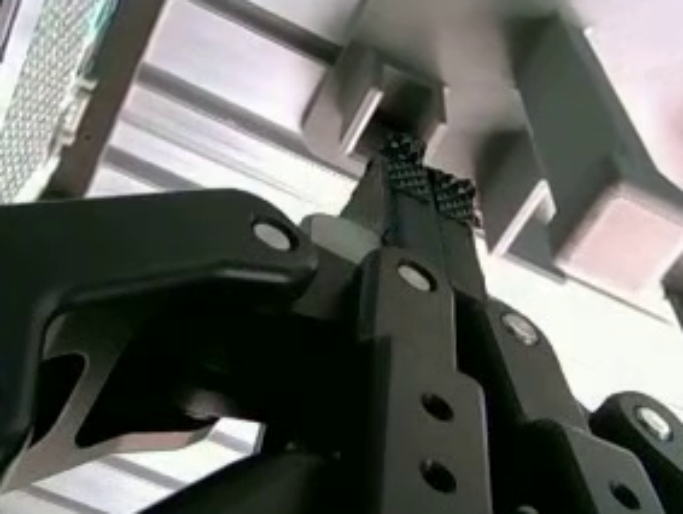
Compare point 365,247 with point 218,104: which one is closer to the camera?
point 365,247
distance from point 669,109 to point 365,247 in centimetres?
~26.8 cm
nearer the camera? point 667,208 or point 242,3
point 667,208
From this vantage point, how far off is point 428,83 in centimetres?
~35.6 cm
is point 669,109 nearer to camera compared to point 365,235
no
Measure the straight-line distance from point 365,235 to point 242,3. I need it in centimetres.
~24.0 cm
